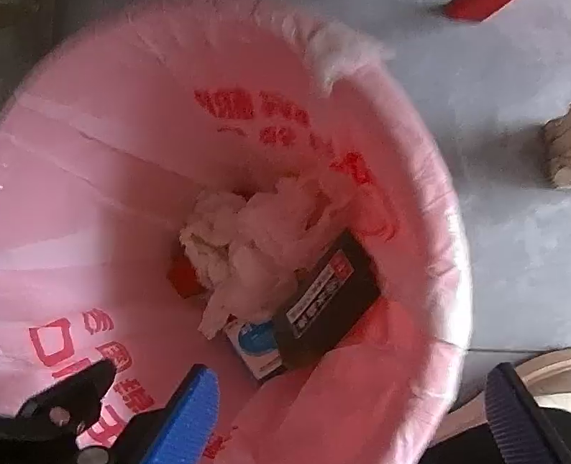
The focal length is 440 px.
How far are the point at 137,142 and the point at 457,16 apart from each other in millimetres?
346

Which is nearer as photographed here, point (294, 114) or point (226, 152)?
point (294, 114)

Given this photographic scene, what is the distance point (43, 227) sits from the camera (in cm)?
24.8

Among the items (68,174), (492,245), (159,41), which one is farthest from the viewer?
(492,245)

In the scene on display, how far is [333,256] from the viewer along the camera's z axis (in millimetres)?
318

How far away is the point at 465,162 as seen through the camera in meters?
0.398

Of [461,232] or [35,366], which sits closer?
[461,232]

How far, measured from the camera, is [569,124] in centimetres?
31.4

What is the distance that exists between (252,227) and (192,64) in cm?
13.8

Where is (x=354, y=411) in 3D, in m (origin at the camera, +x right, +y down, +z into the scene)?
(0.032, 0.087, 0.200)

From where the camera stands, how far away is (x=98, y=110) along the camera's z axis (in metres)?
0.229

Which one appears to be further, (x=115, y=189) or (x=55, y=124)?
(x=115, y=189)

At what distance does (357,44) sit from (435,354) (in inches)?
4.53

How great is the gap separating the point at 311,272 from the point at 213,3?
211 mm

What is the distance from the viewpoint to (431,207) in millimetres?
145

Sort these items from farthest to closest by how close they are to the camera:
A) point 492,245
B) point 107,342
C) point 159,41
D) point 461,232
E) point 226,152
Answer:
point 492,245, point 226,152, point 107,342, point 159,41, point 461,232

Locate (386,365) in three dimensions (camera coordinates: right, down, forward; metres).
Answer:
(0.047, 0.063, 0.197)

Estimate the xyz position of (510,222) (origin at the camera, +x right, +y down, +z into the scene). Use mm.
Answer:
(214, -11, 385)

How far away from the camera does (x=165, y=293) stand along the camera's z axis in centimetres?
36.6

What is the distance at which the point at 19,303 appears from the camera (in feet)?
0.746

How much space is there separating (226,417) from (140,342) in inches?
3.28

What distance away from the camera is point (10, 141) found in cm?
20.1

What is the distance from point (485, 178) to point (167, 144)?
29.1cm
